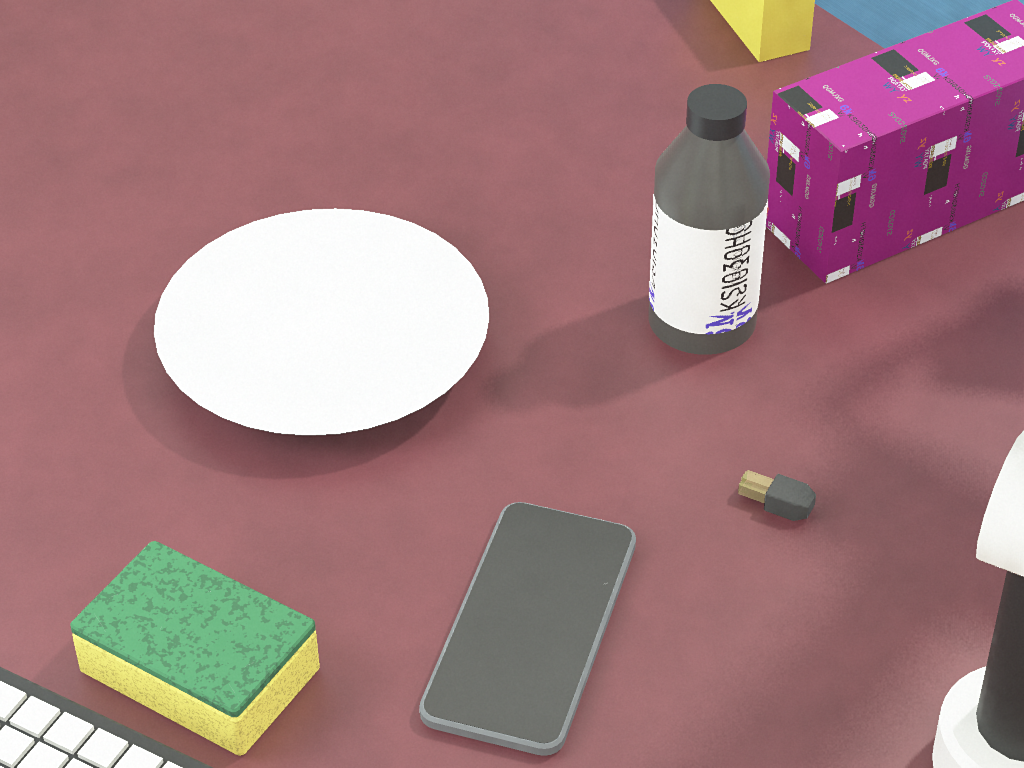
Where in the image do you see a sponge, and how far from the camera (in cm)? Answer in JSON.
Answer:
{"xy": [196, 646], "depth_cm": 104.2}

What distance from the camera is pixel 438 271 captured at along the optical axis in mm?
1255

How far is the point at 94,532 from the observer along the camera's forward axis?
1140 mm

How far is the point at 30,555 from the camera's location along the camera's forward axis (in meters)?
1.13

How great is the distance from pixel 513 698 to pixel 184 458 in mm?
234

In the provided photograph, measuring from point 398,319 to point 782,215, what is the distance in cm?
22.4

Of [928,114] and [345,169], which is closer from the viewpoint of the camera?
[928,114]

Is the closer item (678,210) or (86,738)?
(86,738)

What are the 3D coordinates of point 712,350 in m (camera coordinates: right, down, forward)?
(0.107, -0.018, 1.227)

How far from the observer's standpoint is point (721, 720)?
1.05 metres

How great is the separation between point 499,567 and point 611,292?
217 mm

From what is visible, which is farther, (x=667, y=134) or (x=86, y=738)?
(x=667, y=134)

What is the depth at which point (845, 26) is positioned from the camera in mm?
1443

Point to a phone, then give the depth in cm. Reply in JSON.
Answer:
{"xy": [529, 629], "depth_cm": 108.2}

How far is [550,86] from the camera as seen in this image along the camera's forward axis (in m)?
1.40

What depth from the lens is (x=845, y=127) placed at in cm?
121.7

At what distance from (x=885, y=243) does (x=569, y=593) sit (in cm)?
30.8

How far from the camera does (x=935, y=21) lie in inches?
69.32

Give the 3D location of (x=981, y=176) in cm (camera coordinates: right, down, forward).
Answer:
(26.3, -11.6, 128.2)
